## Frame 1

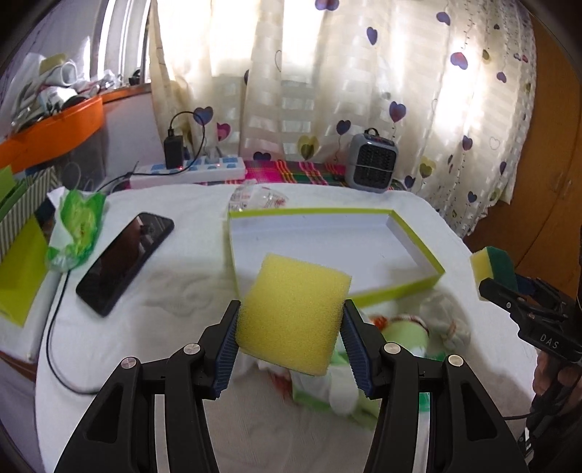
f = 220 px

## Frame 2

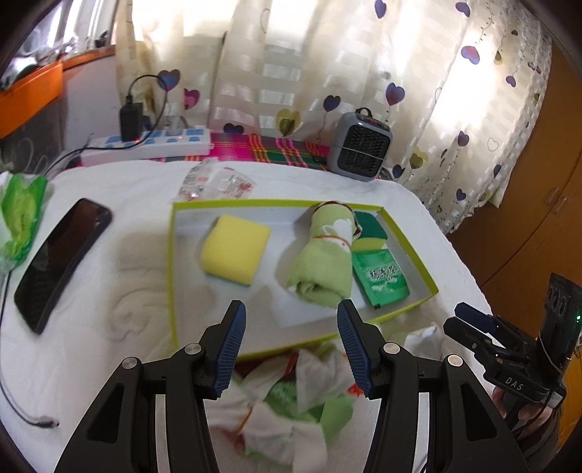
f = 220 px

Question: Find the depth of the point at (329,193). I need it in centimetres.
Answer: 35.3 cm

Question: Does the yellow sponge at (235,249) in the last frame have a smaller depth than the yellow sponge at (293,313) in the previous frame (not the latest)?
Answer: no

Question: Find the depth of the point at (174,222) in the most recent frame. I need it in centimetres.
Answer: 19.5 cm

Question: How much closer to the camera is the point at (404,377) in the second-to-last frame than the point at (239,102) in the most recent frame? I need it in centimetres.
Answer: 31.9 cm

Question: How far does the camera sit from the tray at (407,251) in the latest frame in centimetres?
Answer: 27.1 cm

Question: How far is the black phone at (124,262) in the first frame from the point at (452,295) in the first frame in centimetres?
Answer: 46.6 cm

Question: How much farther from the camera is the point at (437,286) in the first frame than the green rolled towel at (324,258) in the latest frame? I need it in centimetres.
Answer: 9.8 cm

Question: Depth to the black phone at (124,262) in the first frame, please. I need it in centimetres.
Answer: 22.0 cm

